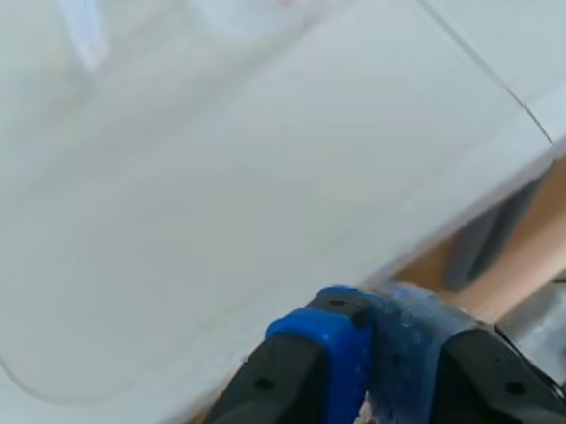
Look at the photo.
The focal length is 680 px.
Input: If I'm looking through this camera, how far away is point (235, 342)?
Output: 277mm.
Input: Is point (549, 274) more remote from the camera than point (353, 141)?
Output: Yes.
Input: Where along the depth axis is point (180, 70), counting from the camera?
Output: 330mm.
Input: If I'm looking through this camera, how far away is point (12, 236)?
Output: 302mm.
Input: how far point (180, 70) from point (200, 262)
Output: 97mm.
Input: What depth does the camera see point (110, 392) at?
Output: 272mm.
